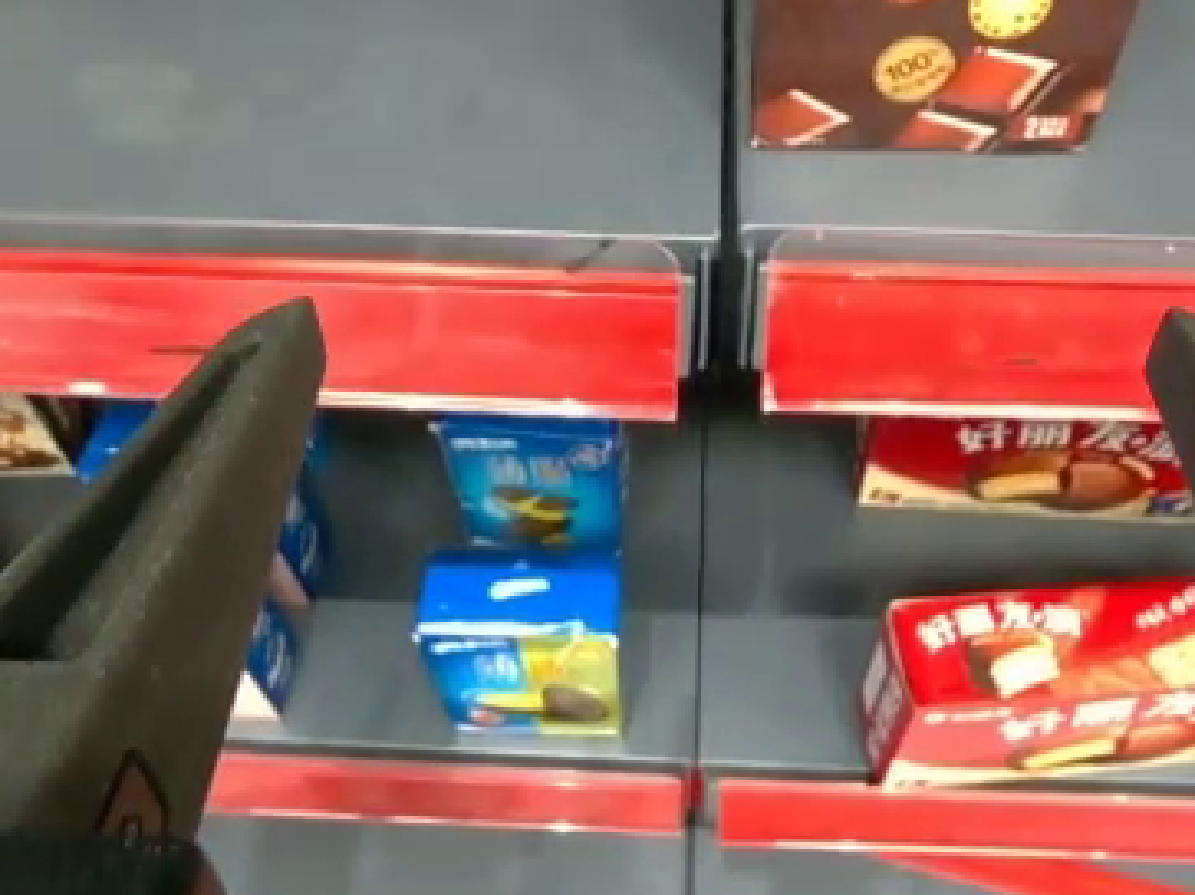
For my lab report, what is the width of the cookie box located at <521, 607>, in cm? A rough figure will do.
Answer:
Close to 10 cm.
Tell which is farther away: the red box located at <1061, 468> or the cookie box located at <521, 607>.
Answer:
It's the red box.
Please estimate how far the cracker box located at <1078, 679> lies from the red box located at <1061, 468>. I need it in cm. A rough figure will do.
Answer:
18 cm
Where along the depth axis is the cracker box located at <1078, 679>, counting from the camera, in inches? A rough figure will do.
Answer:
21 in or so.
